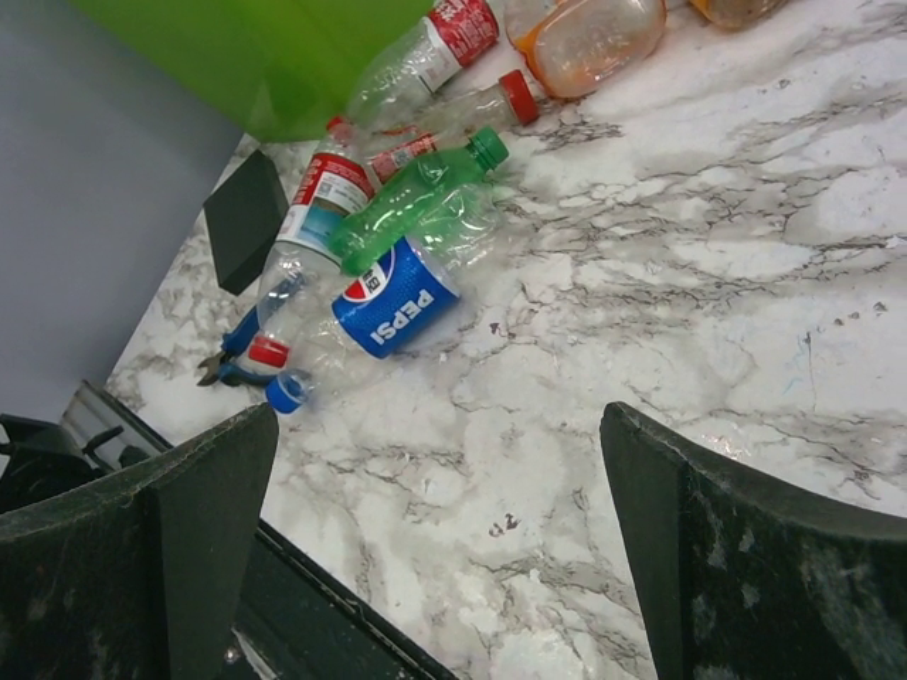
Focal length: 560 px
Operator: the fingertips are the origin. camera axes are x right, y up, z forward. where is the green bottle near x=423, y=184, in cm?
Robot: (-2.1, 14.0, 27.2)
